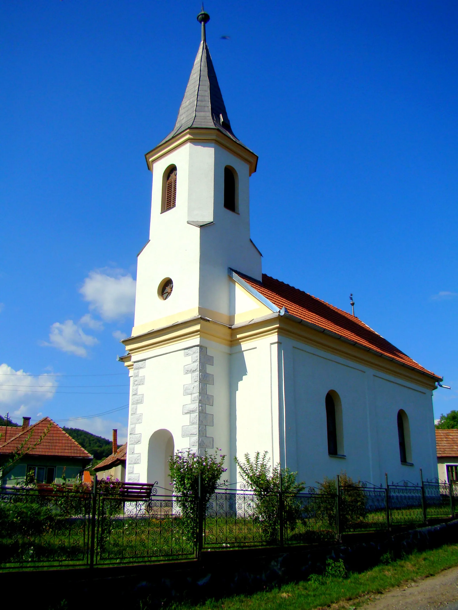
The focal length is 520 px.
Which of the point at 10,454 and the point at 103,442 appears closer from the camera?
the point at 10,454

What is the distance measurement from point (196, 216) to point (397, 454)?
10153 millimetres

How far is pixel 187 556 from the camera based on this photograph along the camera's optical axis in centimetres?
766

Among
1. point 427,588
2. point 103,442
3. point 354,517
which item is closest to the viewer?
point 427,588

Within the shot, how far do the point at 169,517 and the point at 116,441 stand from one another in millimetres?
31570

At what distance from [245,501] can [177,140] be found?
35.1ft

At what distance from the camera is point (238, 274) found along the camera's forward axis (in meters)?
15.2

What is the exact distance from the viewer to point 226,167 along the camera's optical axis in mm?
16484

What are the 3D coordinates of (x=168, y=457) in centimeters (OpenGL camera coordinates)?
(-167, -416, -1430)

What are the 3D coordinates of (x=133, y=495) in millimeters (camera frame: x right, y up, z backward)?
(-1916, -3818, -10484)

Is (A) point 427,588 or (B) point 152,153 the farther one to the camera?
(B) point 152,153

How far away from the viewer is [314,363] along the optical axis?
47.5 feet

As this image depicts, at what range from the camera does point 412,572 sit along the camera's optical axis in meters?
9.70

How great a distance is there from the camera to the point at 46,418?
28.0 metres

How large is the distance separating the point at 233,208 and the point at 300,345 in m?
5.06

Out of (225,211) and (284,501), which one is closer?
(284,501)

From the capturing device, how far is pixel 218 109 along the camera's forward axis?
1756 centimetres

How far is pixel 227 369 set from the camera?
46.2ft

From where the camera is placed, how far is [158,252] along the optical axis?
15641 mm

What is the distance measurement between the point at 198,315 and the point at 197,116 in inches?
279

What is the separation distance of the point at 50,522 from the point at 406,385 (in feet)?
48.4

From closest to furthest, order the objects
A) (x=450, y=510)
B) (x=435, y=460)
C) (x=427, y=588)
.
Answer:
(x=427, y=588), (x=450, y=510), (x=435, y=460)

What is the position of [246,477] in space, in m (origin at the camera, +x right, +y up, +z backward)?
(0.42, -4.04, -12.25)
